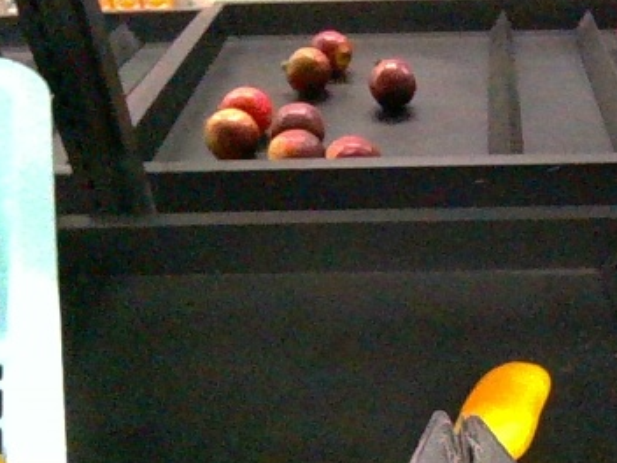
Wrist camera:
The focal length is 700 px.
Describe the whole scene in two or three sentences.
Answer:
A dark display rack has an upper bin holding a loose group of reddish fruits, with dividers on its right side. Below it, the tips of a gripper are next to a yellow-orange fruit over a dark surface. A pale white and light teal object fills part of the left edge.
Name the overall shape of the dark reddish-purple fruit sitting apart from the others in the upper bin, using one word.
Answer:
Round
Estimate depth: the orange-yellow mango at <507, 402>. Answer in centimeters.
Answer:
56.2
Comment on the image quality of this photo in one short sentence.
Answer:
The photo is grainy and a little soft, with dark areas showing visible noise.
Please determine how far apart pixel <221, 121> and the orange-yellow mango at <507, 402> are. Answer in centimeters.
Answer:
62.3
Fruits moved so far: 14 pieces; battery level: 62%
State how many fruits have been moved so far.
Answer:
So far, 14 pieces have been moved.
